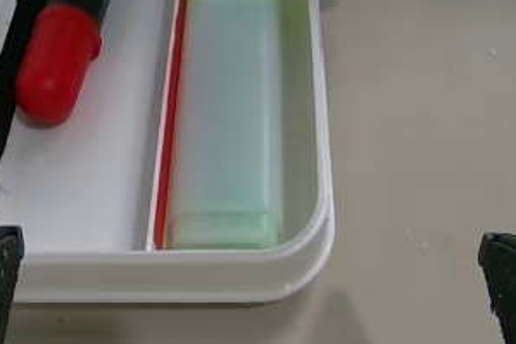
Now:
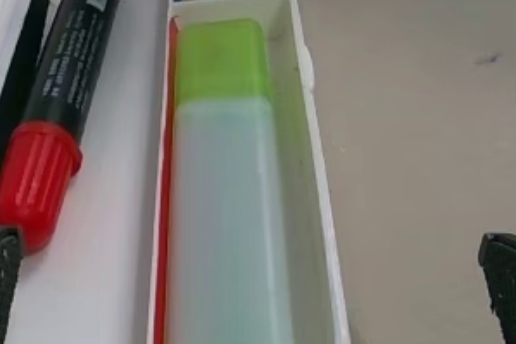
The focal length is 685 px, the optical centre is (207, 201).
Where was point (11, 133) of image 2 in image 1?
[37, 15]
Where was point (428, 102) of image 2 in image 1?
[426, 7]
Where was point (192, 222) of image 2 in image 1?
[198, 98]
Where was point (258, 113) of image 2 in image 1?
[264, 3]
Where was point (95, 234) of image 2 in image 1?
[109, 110]
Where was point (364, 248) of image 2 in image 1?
[355, 131]
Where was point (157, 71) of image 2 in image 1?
out of view
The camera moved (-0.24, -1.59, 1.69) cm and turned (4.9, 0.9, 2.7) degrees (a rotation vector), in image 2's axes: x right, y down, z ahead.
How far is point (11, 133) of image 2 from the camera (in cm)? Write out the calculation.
Match in image 1: (37, 15)
Lens distortion: small
Corrected for the turn = (37, 15) rotated by (-4.9, -0.9, -2.7) degrees = (22, 84)
Shift in y = 84 - 133 = -49 px
Pixels from centre = 84 - 201 = -117 px
Depth = (focal length * move down - pixels from centre * move ahead) / shift = (685 * (-1.59) - (-117) * 1.69) / (-49) = (-1089.15 - (-197.73)) / (-49) = -891.42 / (-49) = 18.2 cm
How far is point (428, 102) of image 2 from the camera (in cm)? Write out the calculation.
Match in image 1: (426, 7)
Lens distortion: small
Corrected for the turn = (426, 7) rotated by (-4.9, -0.9, -2.7) degrees = (402, 60)
Shift in y = 60 - 102 = -42 px
Pixels from centre = 60 - 201 = -141 px
Depth = (focal length * move down - pixels from centre * move ahead) / shift = (685 * (-1.59) - (-141) * 1.69) / (-42) = (-1089.15 - (-238.29)) / (-42) = -850.86 / (-42) = 20.3 cm
